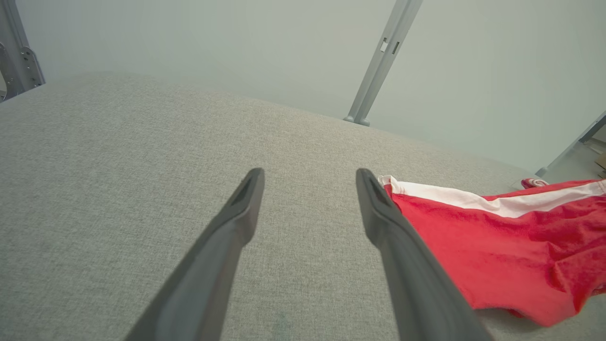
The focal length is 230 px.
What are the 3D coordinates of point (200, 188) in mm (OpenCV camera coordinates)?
(-96, 24, 215)

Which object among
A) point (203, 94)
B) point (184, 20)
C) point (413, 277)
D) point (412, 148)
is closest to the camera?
point (413, 277)

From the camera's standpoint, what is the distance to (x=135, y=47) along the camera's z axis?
59.6 cm

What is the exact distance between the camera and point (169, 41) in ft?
1.96

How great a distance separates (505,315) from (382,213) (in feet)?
0.79

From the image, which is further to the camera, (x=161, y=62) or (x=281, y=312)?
(x=161, y=62)

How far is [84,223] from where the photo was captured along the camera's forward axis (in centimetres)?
16.4

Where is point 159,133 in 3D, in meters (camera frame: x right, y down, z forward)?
(-0.163, -0.034, 0.258)

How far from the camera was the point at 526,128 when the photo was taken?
2.777ft

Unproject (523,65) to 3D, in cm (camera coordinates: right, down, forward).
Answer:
(69.8, -30.9, 69.9)

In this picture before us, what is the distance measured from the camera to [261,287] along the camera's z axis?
166mm

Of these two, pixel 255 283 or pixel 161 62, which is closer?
pixel 255 283

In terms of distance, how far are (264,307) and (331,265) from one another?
0.06m

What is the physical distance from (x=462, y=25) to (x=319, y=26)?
0.40 meters

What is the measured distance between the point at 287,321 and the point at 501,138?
1.07m

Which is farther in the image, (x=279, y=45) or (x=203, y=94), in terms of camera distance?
(x=279, y=45)

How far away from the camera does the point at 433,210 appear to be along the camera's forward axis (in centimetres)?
27.4

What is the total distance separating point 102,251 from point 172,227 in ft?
0.15

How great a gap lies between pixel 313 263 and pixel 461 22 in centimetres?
76.7

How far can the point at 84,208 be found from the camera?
0.17m

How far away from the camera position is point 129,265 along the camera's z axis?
0.15 m

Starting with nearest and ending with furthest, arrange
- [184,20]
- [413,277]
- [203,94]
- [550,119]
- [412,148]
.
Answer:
1. [413,277]
2. [203,94]
3. [412,148]
4. [184,20]
5. [550,119]

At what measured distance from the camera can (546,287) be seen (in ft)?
0.75
